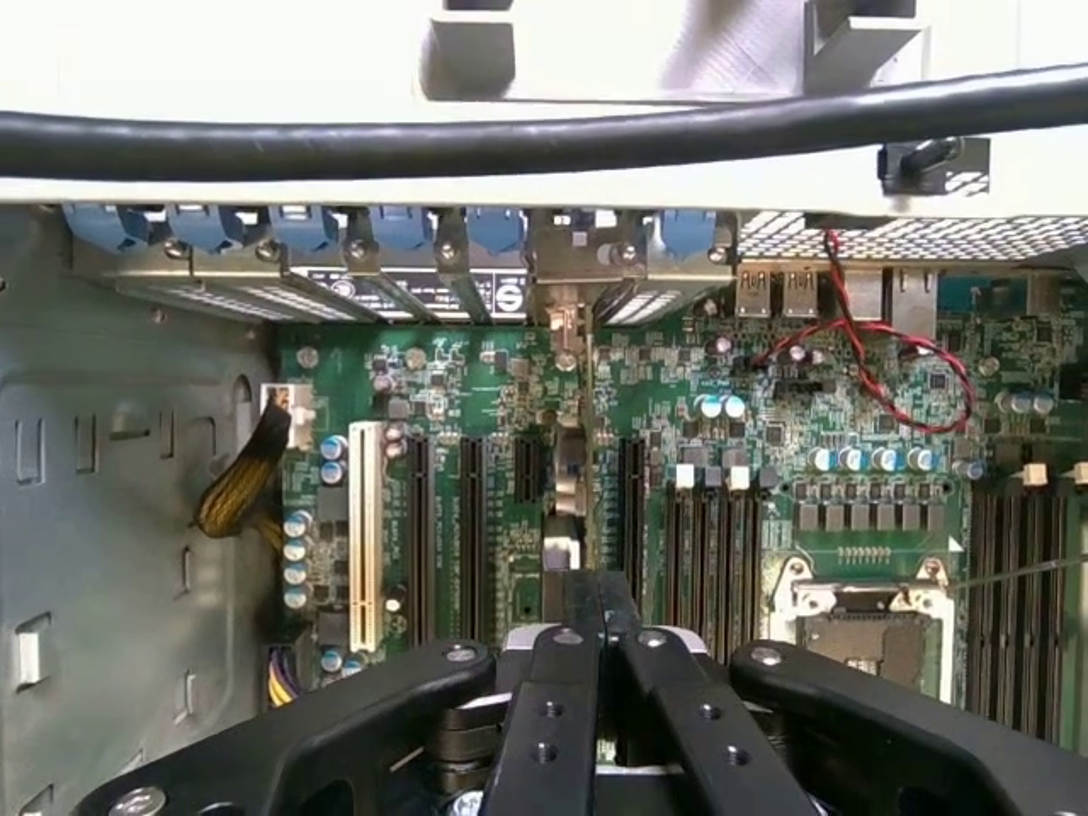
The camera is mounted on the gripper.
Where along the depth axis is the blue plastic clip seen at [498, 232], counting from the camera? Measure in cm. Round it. 14 cm
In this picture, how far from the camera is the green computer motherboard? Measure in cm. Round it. 26 cm
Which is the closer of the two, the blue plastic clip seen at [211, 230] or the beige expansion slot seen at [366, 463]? The blue plastic clip
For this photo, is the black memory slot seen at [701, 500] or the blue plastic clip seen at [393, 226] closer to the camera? The blue plastic clip
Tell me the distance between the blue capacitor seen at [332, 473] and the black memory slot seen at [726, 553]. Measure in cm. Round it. 16 cm
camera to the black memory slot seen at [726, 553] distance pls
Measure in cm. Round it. 26 cm
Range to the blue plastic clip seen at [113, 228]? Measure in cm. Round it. 14 cm
